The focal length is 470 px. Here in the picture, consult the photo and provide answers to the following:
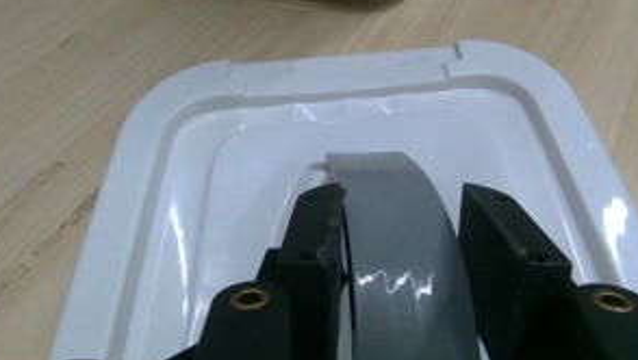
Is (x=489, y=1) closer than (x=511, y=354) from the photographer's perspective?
No

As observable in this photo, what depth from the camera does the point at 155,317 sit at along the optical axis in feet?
0.451

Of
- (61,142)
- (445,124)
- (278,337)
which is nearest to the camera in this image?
(278,337)

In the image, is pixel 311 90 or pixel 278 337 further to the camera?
pixel 311 90

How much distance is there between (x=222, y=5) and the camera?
24.0 cm

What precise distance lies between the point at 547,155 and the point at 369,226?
0.307ft

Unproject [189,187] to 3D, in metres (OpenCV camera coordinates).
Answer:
(-0.043, 0.003, 0.163)

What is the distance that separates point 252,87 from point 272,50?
1.44 inches

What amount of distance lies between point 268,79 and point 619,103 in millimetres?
140

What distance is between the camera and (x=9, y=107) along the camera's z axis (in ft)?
0.687

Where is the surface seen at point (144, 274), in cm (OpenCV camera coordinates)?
(-5.2, 2.8, 14.6)

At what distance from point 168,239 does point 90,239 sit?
2.4 centimetres

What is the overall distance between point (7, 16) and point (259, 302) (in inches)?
9.92

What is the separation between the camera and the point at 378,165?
0.123 metres

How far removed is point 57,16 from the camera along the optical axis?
0.808 ft

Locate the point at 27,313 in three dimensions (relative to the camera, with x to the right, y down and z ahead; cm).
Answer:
(-9.0, 4.1, 15.3)

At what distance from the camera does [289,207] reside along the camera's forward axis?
154 mm

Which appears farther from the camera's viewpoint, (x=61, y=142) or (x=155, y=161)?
(x=61, y=142)

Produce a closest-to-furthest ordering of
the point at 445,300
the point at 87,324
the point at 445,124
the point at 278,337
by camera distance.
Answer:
1. the point at 278,337
2. the point at 445,300
3. the point at 87,324
4. the point at 445,124

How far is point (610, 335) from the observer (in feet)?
0.188

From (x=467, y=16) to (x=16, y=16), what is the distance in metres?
0.223

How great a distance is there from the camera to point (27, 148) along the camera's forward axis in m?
0.194

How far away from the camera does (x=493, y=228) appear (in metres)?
0.081
